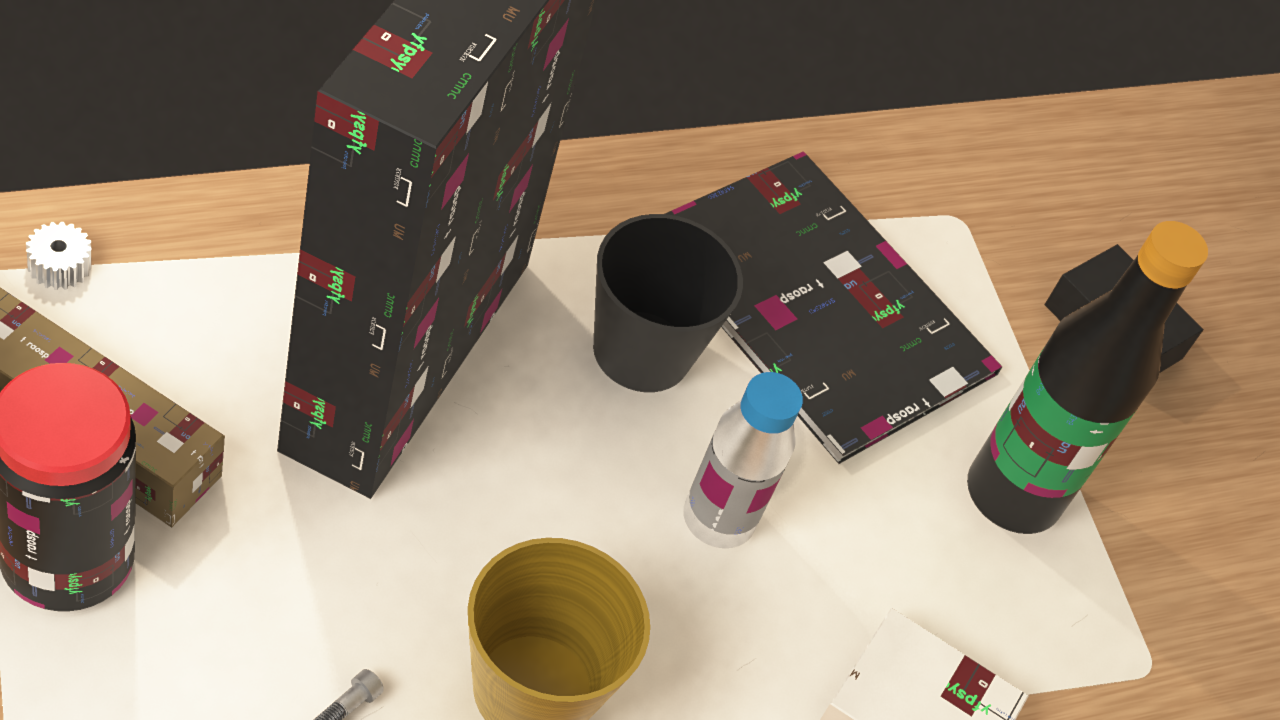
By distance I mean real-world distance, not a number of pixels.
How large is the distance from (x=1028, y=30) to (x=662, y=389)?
5.080 ft

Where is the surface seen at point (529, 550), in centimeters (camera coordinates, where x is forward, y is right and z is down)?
(98.7, -5.5, 9.5)

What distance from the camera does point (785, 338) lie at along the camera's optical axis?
3.895 feet

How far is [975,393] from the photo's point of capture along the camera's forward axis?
3.955 feet

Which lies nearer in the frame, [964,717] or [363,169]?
[363,169]

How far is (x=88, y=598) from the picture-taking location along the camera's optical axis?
3.233 ft

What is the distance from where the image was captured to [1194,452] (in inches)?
47.83

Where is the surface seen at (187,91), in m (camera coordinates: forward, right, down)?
(2.193, -0.503, -0.299)

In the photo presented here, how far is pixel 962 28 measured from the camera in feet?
8.30

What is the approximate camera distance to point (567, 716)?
0.96 m

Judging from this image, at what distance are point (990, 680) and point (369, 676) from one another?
330 millimetres

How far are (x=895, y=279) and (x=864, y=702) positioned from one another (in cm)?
30.9

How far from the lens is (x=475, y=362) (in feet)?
3.74

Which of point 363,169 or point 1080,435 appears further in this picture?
point 1080,435

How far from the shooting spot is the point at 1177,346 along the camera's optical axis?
122.3cm

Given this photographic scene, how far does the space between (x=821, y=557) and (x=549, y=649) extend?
172 mm

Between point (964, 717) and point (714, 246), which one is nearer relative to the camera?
point (964, 717)
